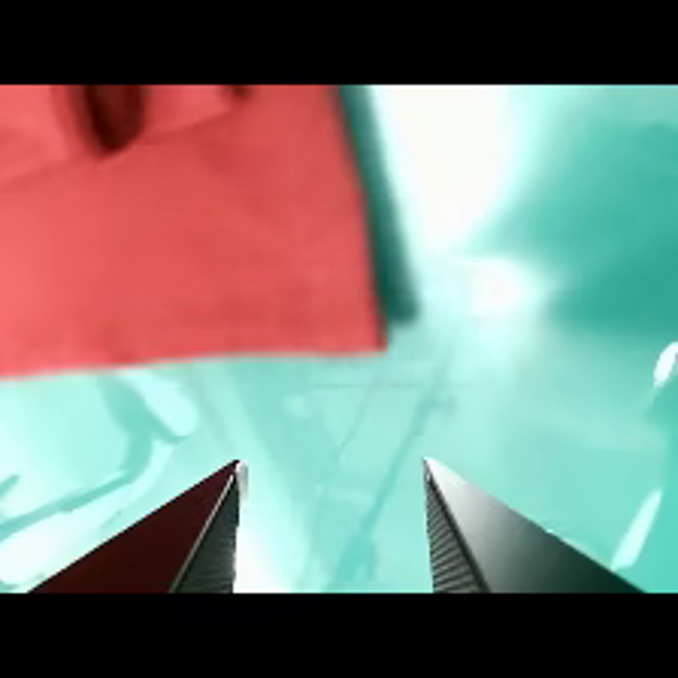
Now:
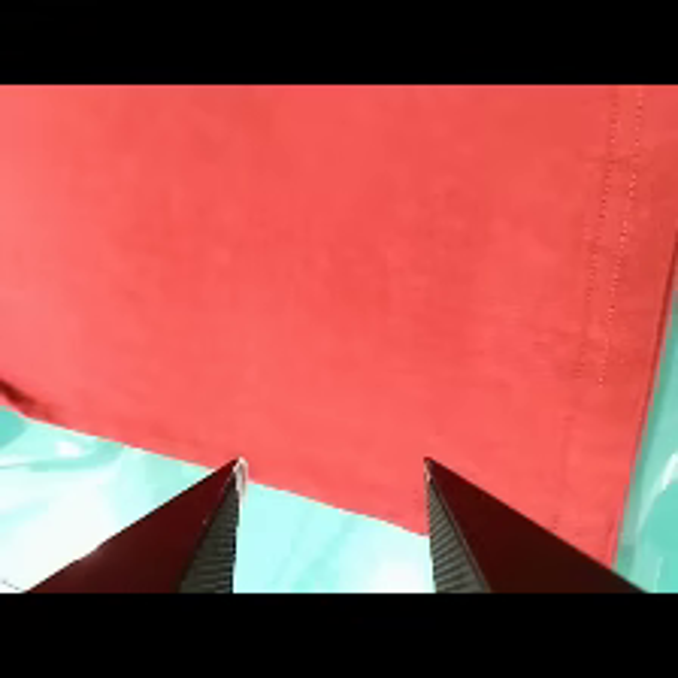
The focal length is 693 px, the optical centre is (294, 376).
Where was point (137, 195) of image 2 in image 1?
out of view
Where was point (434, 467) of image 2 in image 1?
on the gripper
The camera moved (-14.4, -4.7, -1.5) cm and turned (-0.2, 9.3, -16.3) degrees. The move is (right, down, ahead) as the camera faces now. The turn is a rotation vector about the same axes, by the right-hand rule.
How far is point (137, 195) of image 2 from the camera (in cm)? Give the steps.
Match in image 1: out of view, so can't triangulate
Estimated depth ≈ 28.9 cm
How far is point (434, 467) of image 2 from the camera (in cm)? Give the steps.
Match in image 1: it moves with the camera, so can't triangulate
Estimated depth ≈ 15.9 cm
